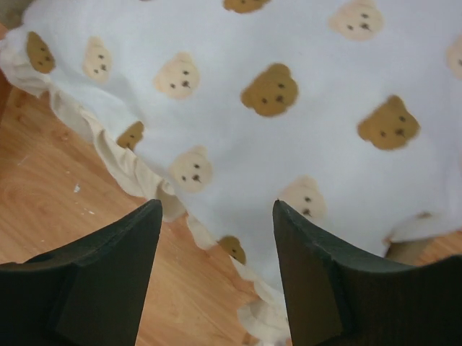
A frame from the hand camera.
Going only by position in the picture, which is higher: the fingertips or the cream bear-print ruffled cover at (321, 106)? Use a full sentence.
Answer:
The cream bear-print ruffled cover at (321, 106) is higher in the picture.
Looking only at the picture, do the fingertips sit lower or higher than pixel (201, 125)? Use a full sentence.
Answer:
The fingertips are lower in the picture.
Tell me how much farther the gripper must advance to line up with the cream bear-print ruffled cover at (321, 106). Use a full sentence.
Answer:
The approach depth from the fingertips to the cream bear-print ruffled cover at (321, 106) is about 80 millimeters.
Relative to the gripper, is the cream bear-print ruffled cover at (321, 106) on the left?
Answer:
no
